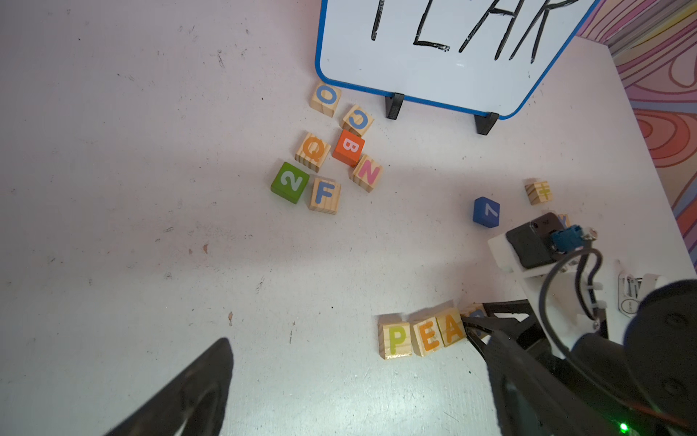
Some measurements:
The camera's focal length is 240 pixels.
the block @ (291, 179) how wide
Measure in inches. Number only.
1.2
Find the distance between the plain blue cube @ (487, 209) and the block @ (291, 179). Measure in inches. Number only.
9.9
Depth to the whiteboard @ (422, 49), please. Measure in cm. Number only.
28.0
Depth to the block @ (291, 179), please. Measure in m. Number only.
0.252
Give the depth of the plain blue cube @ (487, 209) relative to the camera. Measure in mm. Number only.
319
